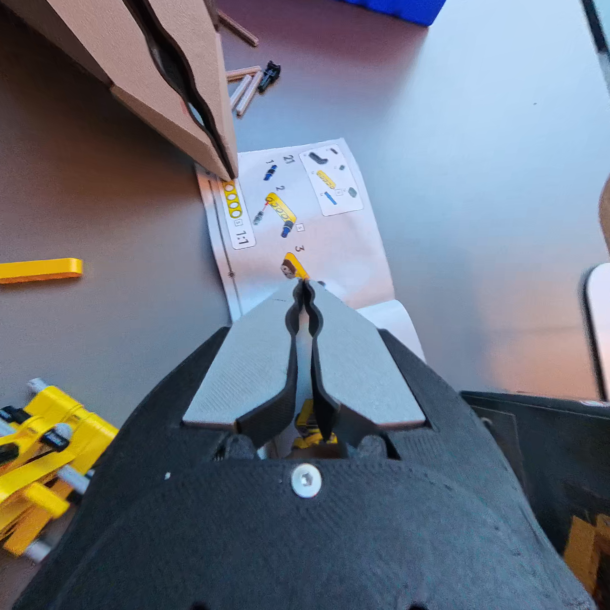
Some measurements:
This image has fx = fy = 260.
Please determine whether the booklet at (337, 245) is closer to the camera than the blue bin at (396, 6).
Yes
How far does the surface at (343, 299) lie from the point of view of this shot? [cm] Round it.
16 centimeters
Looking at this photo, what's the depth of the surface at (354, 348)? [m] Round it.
0.09 meters
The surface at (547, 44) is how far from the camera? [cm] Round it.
25 centimeters
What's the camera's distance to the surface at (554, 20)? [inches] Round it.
10 inches
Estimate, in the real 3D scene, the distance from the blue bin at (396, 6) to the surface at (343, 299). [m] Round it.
0.26 meters
